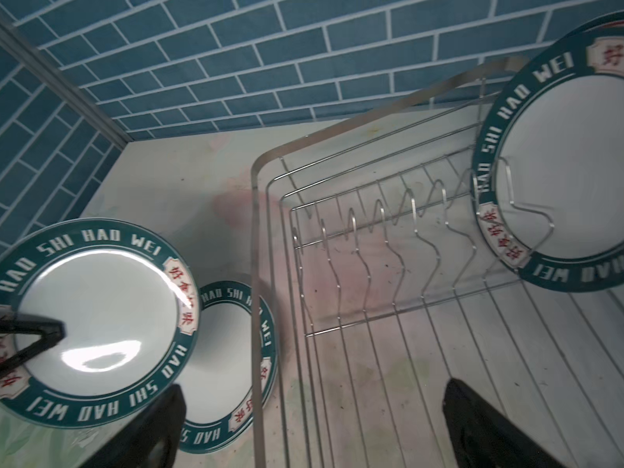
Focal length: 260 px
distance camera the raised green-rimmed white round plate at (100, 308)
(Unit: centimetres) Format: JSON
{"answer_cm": 23.4}
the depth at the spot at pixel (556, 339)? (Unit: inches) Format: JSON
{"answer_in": 9.6}
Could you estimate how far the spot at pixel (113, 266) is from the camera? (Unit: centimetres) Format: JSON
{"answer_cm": 23.6}
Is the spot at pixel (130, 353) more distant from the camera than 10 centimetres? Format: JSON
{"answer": true}
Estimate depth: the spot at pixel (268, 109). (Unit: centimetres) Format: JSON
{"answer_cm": 55.3}
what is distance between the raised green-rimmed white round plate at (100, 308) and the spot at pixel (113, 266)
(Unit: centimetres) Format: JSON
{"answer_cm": 3.8}
